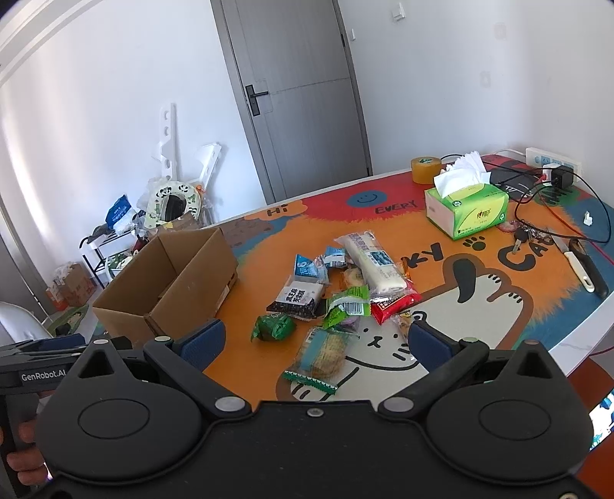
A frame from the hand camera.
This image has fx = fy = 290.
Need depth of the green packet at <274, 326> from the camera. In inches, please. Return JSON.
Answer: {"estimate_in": 13.1}
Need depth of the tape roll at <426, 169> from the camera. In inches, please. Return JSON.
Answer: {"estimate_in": 24.9}
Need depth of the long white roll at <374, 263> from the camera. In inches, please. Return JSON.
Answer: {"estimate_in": 14.0}
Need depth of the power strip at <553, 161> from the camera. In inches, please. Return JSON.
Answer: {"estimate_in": 20.6}
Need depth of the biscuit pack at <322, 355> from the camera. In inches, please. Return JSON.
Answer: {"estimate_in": 11.5}
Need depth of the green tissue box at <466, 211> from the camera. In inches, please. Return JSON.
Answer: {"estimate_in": 16.2}
